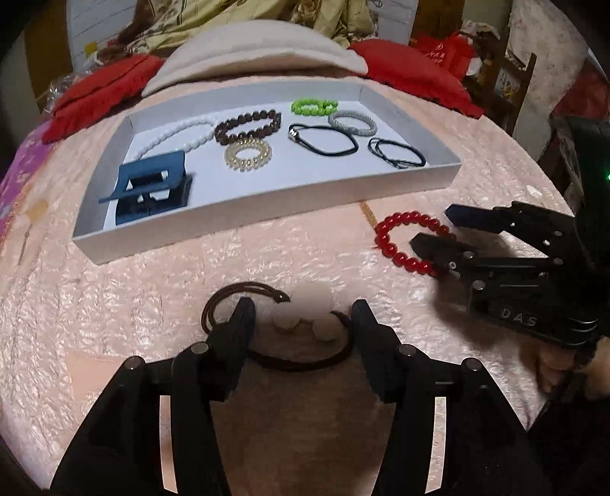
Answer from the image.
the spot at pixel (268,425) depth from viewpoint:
9.1 cm.
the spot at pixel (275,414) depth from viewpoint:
9.4 cm.
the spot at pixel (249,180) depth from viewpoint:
17.9 cm.
